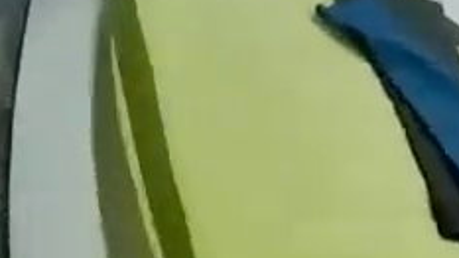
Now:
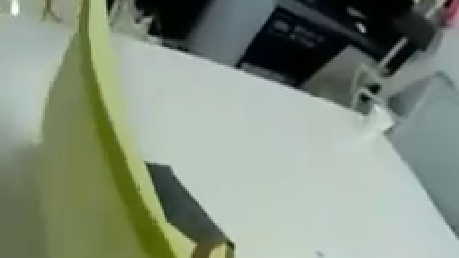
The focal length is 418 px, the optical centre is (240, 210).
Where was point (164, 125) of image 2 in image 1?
out of view
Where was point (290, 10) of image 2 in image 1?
out of view
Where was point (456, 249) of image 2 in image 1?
out of view
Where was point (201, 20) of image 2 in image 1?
out of view
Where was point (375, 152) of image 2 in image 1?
out of view
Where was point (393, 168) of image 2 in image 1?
out of view
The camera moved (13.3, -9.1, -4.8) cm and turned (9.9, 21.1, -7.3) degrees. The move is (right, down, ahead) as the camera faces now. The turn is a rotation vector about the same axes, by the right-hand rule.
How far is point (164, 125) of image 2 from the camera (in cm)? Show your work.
Match in image 1: out of view, so can't triangulate
Depth by eye ≈ 58.8 cm
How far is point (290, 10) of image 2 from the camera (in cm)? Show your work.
Match in image 1: out of view, so can't triangulate
Depth by eye ≈ 212.4 cm
